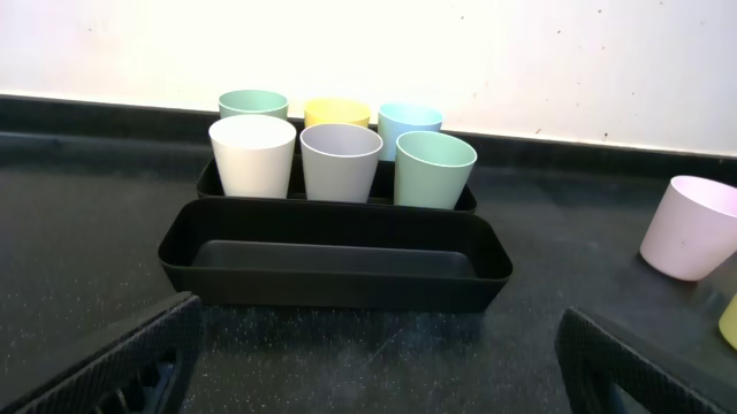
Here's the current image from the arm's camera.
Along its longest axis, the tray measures 10.4 inches.
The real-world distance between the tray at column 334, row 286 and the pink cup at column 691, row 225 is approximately 12.9 inches.
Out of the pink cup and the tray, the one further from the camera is the pink cup.
